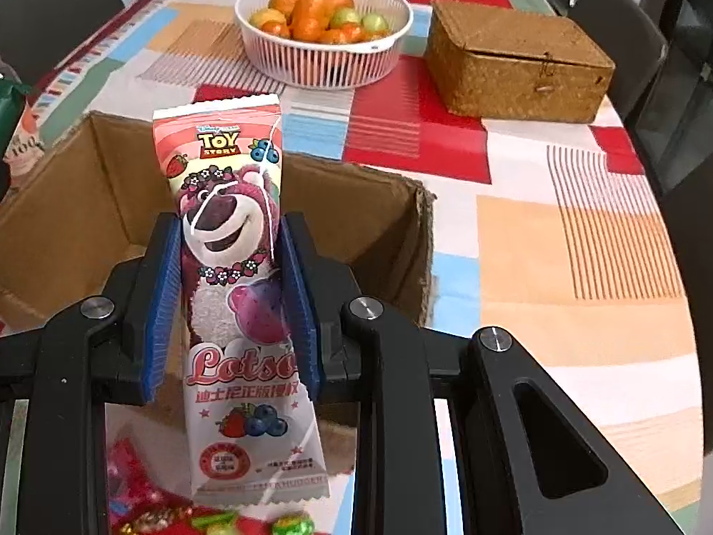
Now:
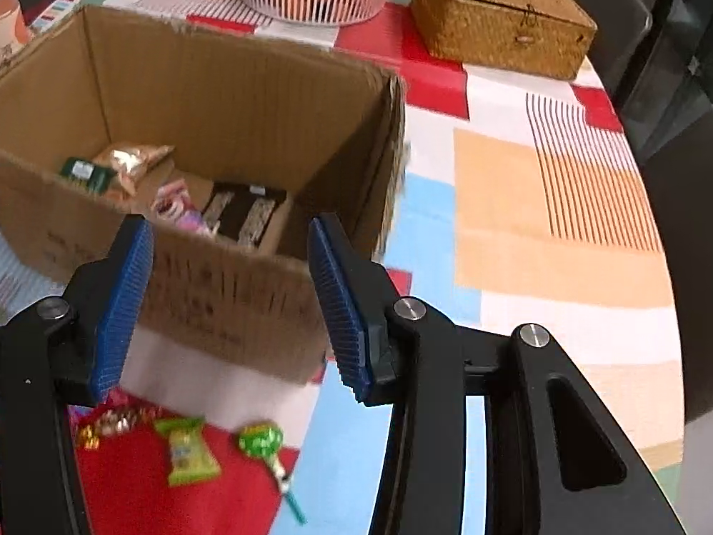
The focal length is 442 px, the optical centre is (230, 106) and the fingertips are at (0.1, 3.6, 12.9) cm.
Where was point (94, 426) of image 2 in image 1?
[133, 524]
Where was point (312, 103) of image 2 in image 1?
[336, 211]
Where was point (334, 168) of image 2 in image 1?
[360, 267]
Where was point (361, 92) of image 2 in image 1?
[387, 201]
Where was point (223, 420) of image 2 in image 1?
[256, 513]
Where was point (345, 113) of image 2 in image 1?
[370, 219]
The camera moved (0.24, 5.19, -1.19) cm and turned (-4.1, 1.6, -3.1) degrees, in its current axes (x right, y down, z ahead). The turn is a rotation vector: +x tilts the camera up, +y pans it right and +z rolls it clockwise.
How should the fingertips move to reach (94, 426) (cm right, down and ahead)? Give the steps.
In image 1: (133, 524)
Lens distortion: too large to triangulate
Depth by eye: about 20.3 cm
Right of the camera: about -8.1 cm
Down from the camera: about 19.0 cm
Offset = (right, down, depth) - fingertips = (-8.1, 19.0, 20.3) - (0.1, 3.6, 12.9) = (-8.2, 15.4, 7.4) cm
Would closing now pinch that exact spot? no
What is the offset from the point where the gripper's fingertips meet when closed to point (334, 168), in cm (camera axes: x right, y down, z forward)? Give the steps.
In image 1: (360, 267)
Lens distortion: too large to triangulate
Depth by eye: about 30.4 cm
Right of the camera: about 7.4 cm
Down from the camera: about 4.4 cm
Offset = (right, down, depth) - fingertips = (7.4, 4.4, 30.4) - (0.1, 3.6, 12.9) = (7.3, 0.8, 17.5) cm
Would closing now pinch that exact spot? no
